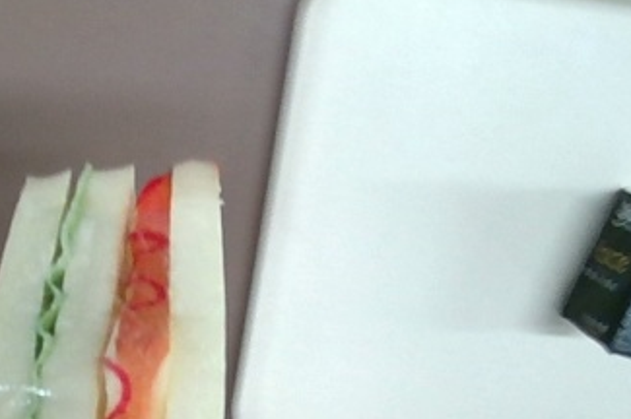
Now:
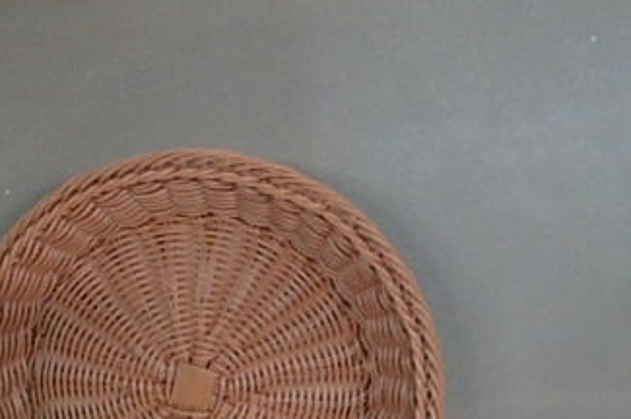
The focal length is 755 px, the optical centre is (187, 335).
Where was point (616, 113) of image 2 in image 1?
out of view
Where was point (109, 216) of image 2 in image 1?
out of view
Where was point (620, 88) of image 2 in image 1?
out of view
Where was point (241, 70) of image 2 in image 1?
out of view
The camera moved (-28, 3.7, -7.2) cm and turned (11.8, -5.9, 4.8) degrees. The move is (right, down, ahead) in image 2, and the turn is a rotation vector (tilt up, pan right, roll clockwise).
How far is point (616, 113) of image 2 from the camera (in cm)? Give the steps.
Match in image 1: out of view, so can't triangulate
Depth: about 45.1 cm
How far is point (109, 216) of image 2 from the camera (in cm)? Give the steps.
Match in image 1: out of view, so can't triangulate
Depth: about 44.9 cm
